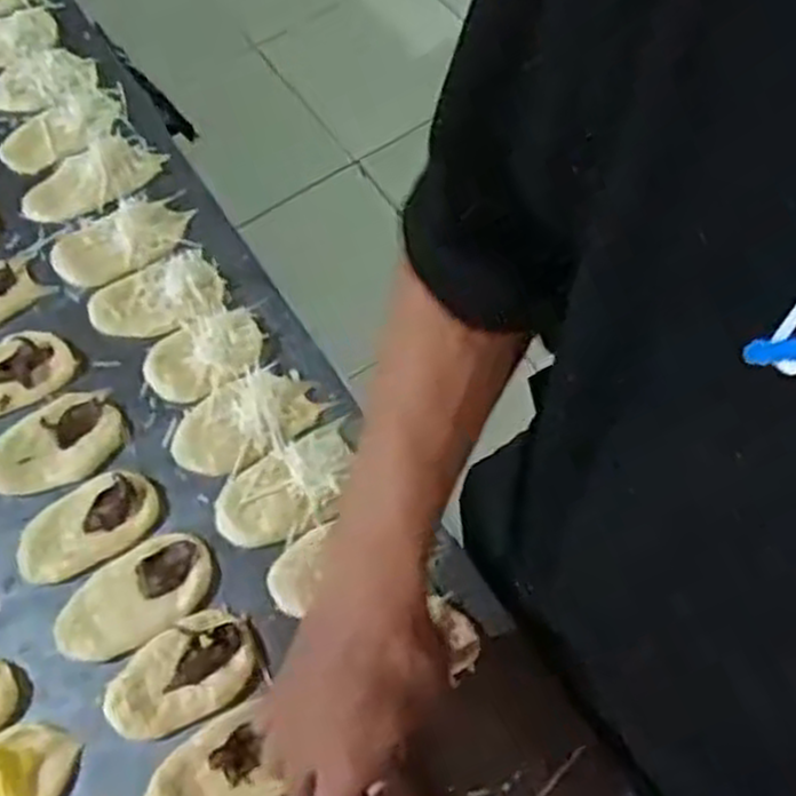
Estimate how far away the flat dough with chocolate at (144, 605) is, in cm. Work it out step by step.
Endpoints: (57, 648), (210, 549)
Real span ≈ 11.4 cm
Apparent span = √((210 − 57)² + (648 − 549)²) = 182 px
Focal length ≈ 900 px
Distance = focal length × real span ÷ apparent span = 900 × 11.4 ÷ 182 = 56.4 cm
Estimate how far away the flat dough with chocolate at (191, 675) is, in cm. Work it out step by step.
Endpoints: (107, 720), (254, 632)
Real span ≈ 10.2 cm
Apparent span = √((254 − 107)² + (720 − 632)²) = 171 px
Distance = focal length × real span ÷ apparent span = 900 × 10.2 ÷ 171 = 53.7 cm
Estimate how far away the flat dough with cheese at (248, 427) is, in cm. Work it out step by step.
Endpoints: (175, 462), (311, 384)
Real span ≈ 10.6 cm
Apparent span = √((311 − 175)² + (462 − 384)²) = 157 px
Distance = focal length × real span ÷ apparent span = 900 × 10.6 ÷ 157 = 60.8 cm
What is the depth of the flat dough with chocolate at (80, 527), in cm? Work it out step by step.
Endpoints: (18, 569), (157, 488)
Real span ≈ 10.4 cm
Apparent span = √((157 − 18)² + (569 − 488)²) = 161 px
Distance = focal length × real span ÷ apparent span = 900 × 10.4 ÷ 161 = 58.1 cm
